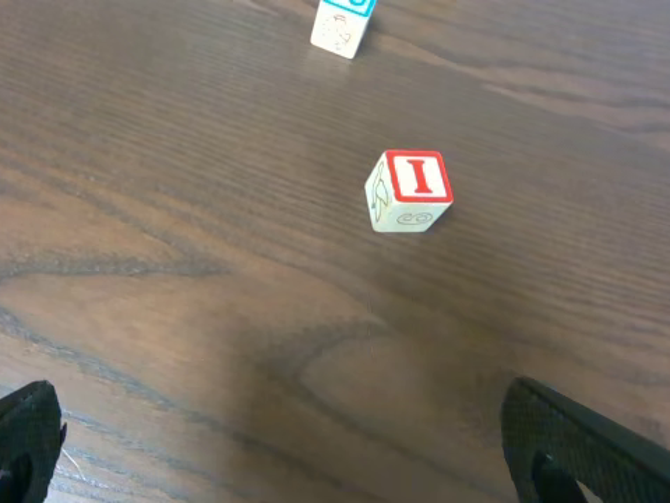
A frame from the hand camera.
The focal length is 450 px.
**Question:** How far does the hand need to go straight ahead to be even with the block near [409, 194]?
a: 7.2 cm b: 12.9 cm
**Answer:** b

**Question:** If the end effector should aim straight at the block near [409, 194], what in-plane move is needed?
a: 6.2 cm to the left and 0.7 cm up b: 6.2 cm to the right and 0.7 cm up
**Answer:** b

